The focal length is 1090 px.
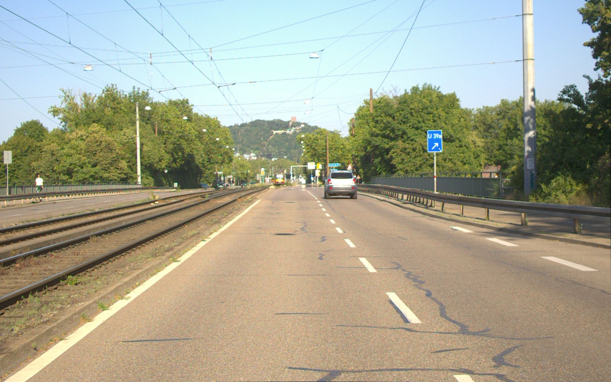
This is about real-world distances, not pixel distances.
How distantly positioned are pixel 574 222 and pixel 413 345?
2137 centimetres

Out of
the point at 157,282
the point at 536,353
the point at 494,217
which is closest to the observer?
the point at 536,353

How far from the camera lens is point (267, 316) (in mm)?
11794

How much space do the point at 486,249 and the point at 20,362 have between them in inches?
592

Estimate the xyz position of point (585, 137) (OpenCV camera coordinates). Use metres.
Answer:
(11.37, -2.01, 44.02)

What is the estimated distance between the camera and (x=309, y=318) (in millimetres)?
11711

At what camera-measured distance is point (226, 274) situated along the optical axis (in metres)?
16.8

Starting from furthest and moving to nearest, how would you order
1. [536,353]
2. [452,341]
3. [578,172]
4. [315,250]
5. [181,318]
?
[578,172] → [315,250] → [181,318] → [452,341] → [536,353]

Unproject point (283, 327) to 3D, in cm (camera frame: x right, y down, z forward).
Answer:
(-20, 141, 1105)

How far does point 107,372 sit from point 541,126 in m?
37.9

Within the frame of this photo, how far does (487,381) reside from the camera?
8.15 metres

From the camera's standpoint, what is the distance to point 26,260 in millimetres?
18454

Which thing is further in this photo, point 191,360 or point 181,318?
point 181,318

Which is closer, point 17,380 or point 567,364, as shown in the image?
point 17,380

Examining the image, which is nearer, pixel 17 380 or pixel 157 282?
pixel 17 380

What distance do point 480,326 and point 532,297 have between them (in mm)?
2844

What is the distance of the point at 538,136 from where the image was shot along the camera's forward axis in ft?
146

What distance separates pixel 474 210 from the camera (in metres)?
39.8

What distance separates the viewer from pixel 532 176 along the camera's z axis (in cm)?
4543

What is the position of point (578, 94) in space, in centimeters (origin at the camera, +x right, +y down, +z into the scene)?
(1157, -389, 4593)

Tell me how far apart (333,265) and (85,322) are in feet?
26.4

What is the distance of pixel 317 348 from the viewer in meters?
9.67

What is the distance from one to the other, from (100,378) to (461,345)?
3.37 m
